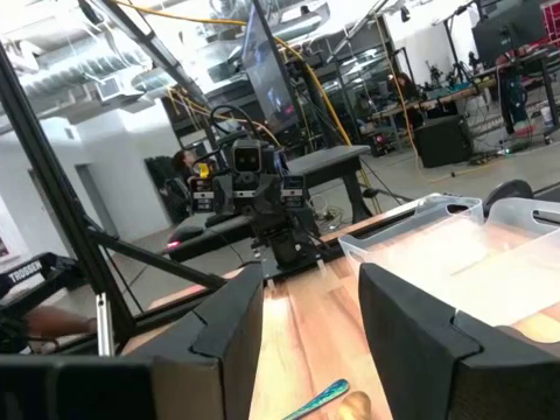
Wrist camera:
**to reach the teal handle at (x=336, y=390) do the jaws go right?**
yes

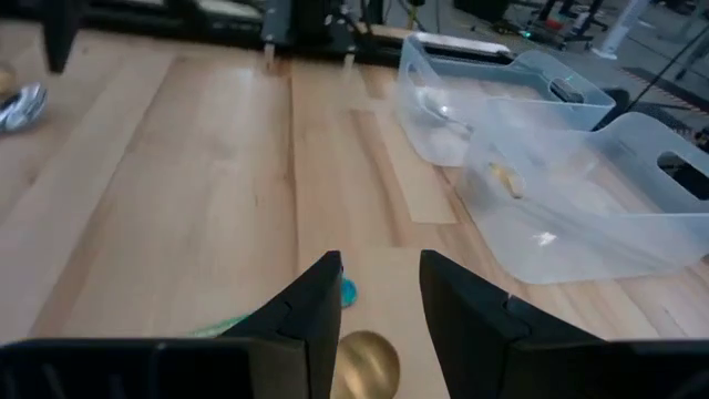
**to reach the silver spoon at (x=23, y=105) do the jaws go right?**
no

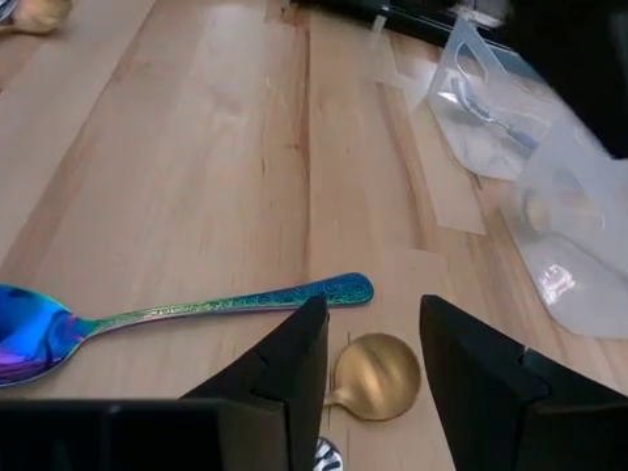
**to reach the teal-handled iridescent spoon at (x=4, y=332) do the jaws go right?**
no

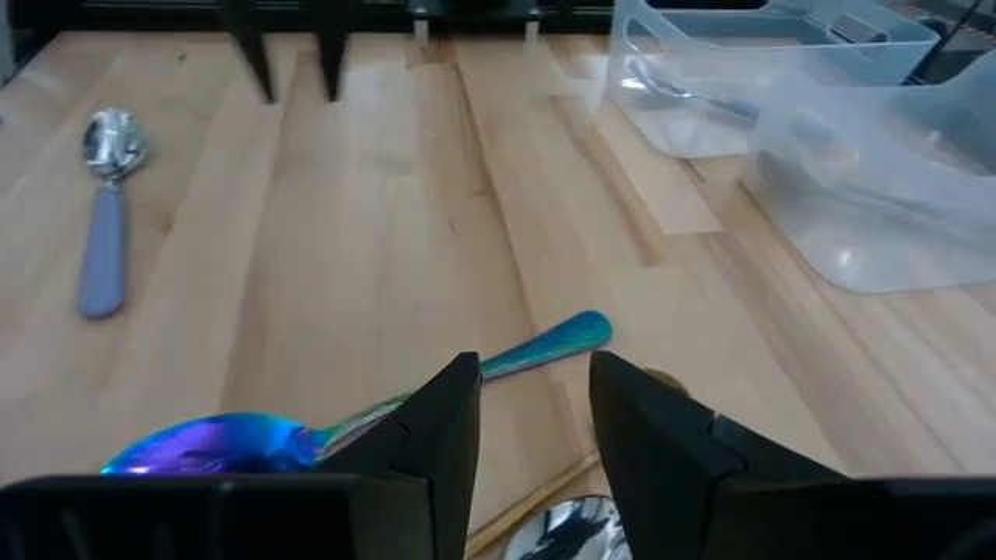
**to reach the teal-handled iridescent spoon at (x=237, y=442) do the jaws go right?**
no

